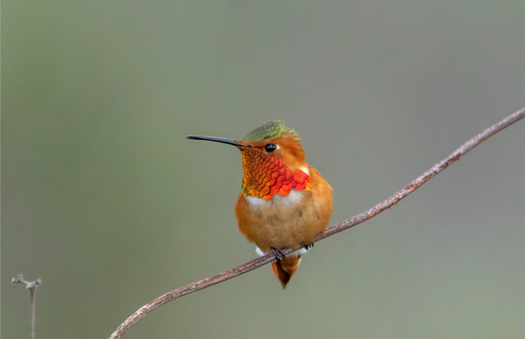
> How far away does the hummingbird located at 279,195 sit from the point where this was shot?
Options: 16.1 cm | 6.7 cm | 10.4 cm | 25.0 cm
16.1 cm
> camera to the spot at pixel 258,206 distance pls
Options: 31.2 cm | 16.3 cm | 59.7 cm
16.3 cm
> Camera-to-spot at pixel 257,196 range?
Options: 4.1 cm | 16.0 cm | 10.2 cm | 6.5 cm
16.0 cm
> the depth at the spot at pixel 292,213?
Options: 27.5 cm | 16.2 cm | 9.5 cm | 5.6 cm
16.2 cm
